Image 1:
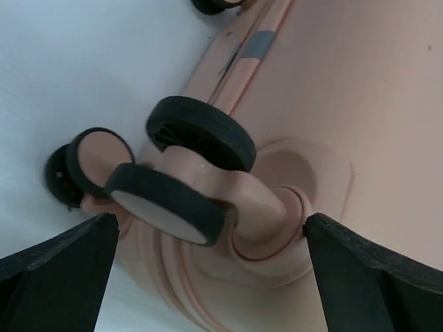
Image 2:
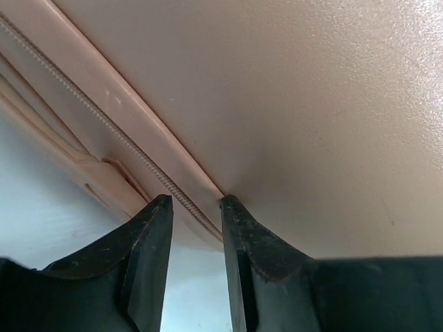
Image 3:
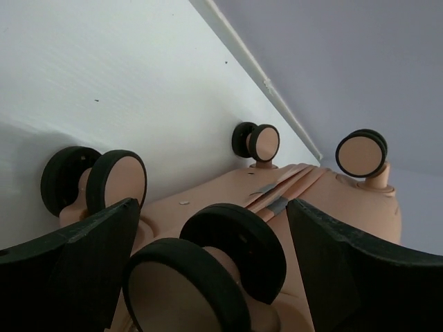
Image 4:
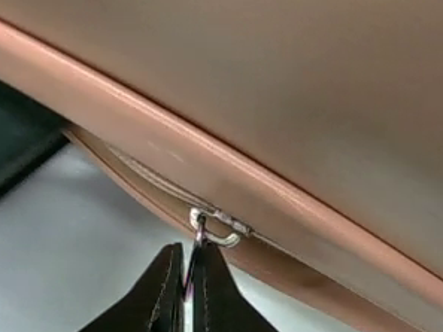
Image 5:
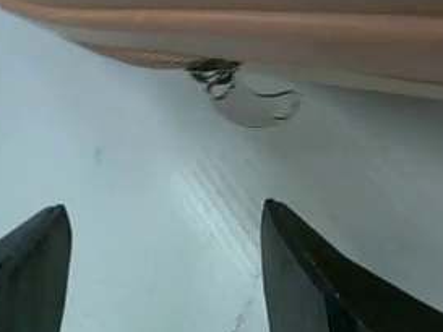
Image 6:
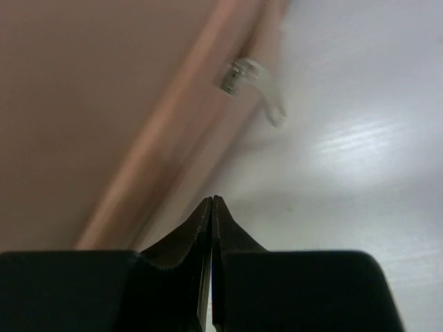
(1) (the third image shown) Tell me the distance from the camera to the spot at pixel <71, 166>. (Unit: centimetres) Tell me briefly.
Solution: Looks like 18.7 cm.
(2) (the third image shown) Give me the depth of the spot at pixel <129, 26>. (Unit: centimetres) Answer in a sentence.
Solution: The depth is 22.8 cm.
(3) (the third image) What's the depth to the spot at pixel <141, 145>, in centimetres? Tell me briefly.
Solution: Looks like 26.0 cm.
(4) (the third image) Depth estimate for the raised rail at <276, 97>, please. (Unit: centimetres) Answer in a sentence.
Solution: The depth is 53.1 cm.
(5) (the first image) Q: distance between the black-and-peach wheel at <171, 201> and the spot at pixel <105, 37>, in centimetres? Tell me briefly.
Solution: Around 24.5 cm, point to point.
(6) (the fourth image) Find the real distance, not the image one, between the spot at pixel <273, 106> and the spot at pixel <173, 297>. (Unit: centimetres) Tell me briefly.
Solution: Approximately 4.0 cm.
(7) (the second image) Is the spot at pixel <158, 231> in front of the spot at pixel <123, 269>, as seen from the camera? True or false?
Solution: false
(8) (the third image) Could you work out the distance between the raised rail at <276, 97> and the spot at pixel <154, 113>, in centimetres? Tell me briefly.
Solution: 32.9 cm
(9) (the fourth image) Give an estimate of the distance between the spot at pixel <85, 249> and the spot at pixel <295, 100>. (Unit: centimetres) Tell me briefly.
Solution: Close to 16.9 cm.
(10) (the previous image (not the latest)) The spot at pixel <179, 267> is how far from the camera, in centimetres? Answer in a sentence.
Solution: It's 26.9 cm away.
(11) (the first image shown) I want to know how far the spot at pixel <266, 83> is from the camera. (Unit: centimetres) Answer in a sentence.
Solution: The camera is 23.5 cm from the spot at pixel <266, 83>.
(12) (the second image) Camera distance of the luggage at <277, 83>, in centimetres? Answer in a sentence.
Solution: Its depth is about 12.0 cm.
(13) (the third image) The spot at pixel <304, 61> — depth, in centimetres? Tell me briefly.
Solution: 41.2 cm or so.
